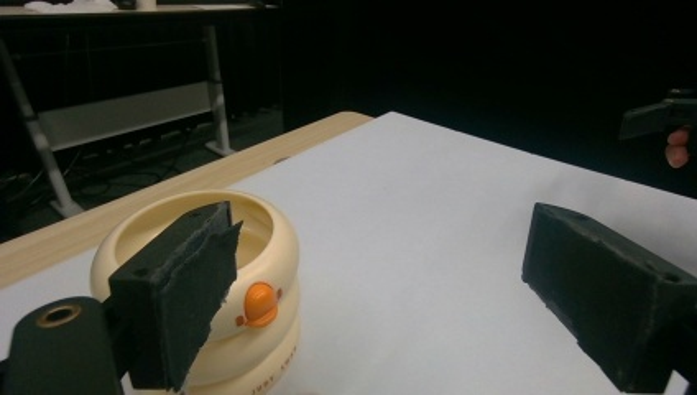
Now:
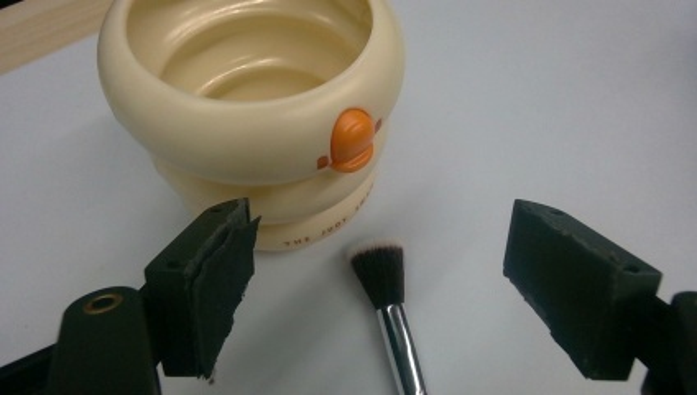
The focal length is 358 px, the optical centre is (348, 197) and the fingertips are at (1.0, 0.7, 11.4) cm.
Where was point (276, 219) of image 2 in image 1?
[211, 377]
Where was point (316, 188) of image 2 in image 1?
[242, 344]
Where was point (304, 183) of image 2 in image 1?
[233, 340]
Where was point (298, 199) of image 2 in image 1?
[229, 356]
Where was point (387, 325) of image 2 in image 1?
out of view
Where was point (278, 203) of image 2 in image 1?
[212, 360]
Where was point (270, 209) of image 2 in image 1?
[205, 367]
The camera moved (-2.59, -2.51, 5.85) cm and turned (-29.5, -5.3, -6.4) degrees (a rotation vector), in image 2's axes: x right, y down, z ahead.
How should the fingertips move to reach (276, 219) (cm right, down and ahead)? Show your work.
Same point in image 1: (211, 377)
Lens distortion: small
Corrected for the turn = (211, 377) rotated by (29.5, 5.3, 6.4) degrees = (252, 165)
Shift in y = 165 - 219 = -54 px
Pixels from centre = 165 - 197 = -32 px
Depth = (focal length * move down - pixels from centre * move ahead) / shift = (358 * (-2.51) - (-32) * 5.85) / (-54) = (-898.58 - (-187.2)) / (-54) = -711.38 / (-54) = 13.2 cm
Right of the camera = (x - centre x) * depth / focal length = (276 - 348) * 13.2 / 358 = -2.7 cm
Down from the camera = (y - centre y) * depth / focal length = (219 - 197) * 13.2 / 358 = 0.8 cm
Offset = (right, down, depth) - fingertips = (-2.7, 0.8, 13.2) - (1.0, 0.7, 11.4) = (-3.7, 0.1, 1.8) cm
Between the fingers? no
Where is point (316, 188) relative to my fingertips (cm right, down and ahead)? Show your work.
Same point in image 1: (242, 344)
Lens distortion: small
Corrected for the turn = (242, 344) rotated by (29.5, 5.3, 6.4) degrees = (279, 141)
Shift in y = 141 - 188 = -47 px
Pixels from centre = 141 - 197 = -56 px
Depth = (focal length * move down - pixels from centre * move ahead) / shift = (358 * (-2.51) - (-56) * 5.85) / (-47) = (-898.58 - (-327.6)) / (-47) = -570.98 / (-47) = 12.1 cm
Right of the camera = (x - centre x) * depth / focal length = (316 - 348) * 12.1 / 358 = -1.1 cm
Down from the camera = (y - centre y) * depth / focal length = (188 - 197) * 12.1 / 358 = -0.3 cm
Offset = (right, down, depth) - fingertips = (-1.1, -0.3, 12.1) - (1.0, 0.7, 11.4) = (-2.1, -1.0, 0.7) cm
Between the fingers? maybe
